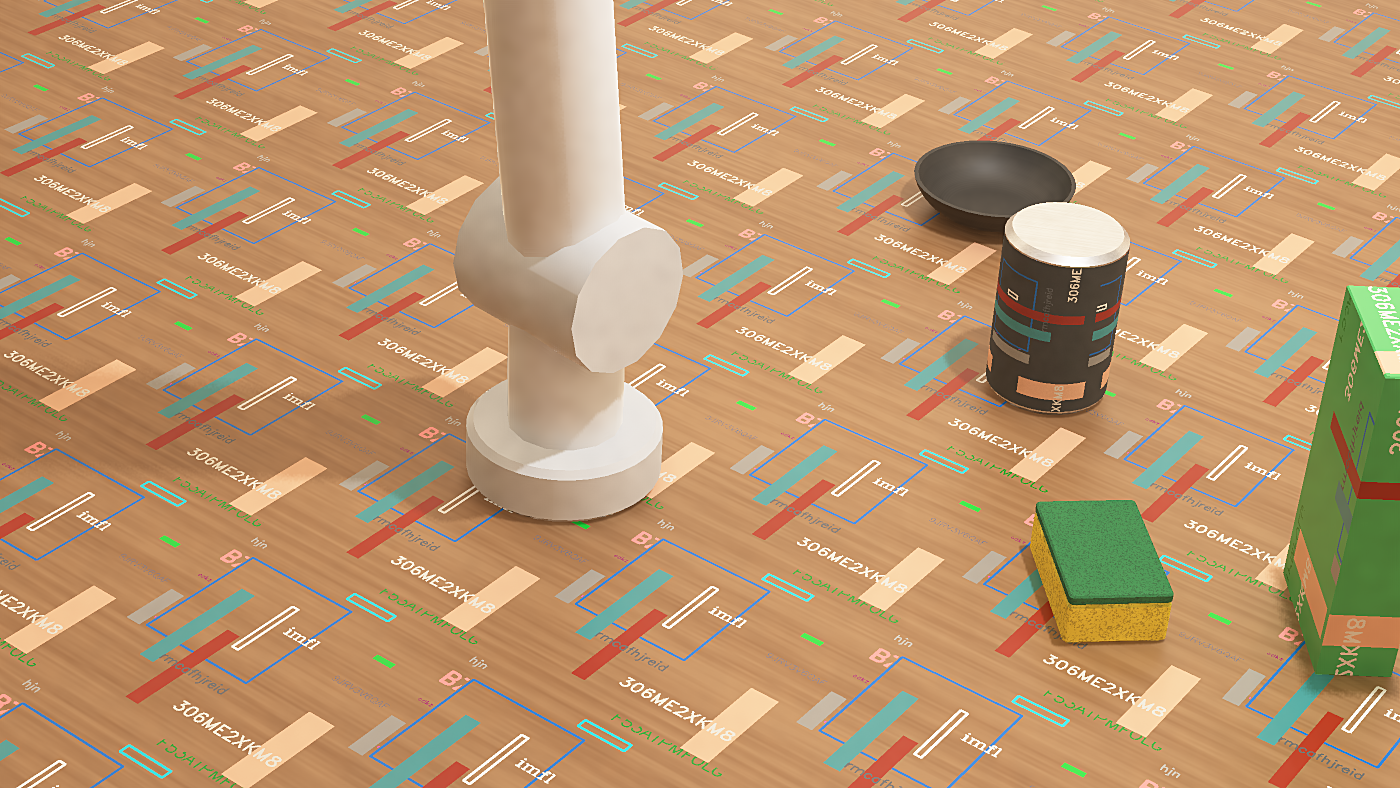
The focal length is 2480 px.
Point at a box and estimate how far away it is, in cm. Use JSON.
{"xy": [1353, 498], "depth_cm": 124.5}
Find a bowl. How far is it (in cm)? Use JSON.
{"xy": [990, 181], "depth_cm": 173.3}
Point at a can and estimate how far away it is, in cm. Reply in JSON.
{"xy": [1056, 307], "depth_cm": 145.3}
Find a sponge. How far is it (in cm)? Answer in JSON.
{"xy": [1100, 571], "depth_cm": 131.5}
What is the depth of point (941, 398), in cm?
150.8
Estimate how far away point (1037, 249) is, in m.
1.44
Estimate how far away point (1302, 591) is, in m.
1.33
